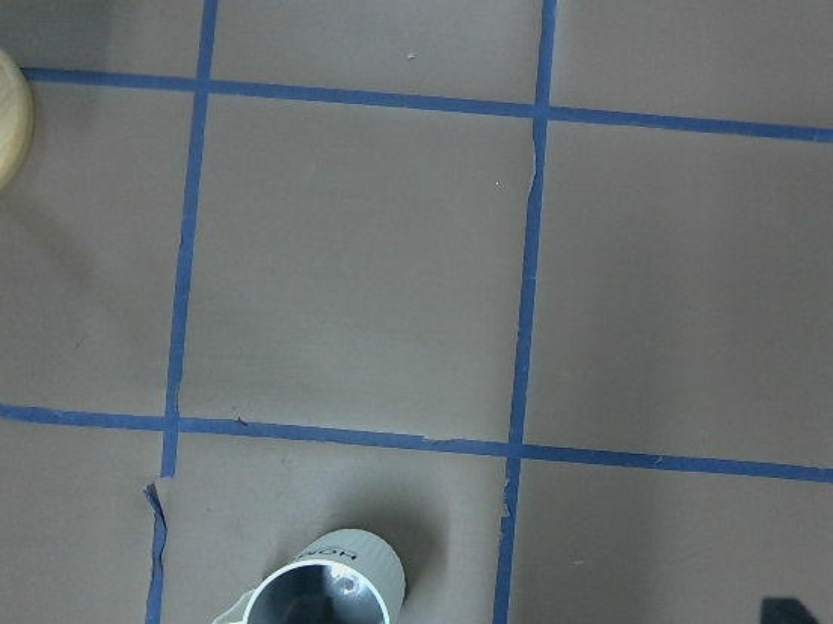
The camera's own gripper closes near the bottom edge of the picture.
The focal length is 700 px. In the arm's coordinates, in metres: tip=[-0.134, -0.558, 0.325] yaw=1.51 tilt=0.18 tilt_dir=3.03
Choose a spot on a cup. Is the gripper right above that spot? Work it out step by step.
Cup: pixel (353, 565)
Going straight down, the gripper lands at: (505, 477)
Gap right in the picture ≈ -0.090 m
Gap up in the picture ≈ -0.041 m
Picture right, in the arm's axes = (cos(yaw), sin(yaw)) = (cos(1.51), sin(1.51)) = (0.061, 0.998)
Picture up, in the arm's axes = (-sin(yaw), cos(yaw)) = (-0.998, 0.061)
Move = gap right × picture right + gap up × picture up = -0.090 × (0.061, 0.998) + (-0.041) × (-0.998, 0.061) = (0.035, -0.092) m
Target = tip + move = (-0.134, -0.558) + (0.035, -0.092) = (-0.099, -0.650) m
Length of the move = √(0.035² + (-0.092)²) = 0.098 m
Lined up (within 0.02 m)? 0.098 ≥ 0.02, so no
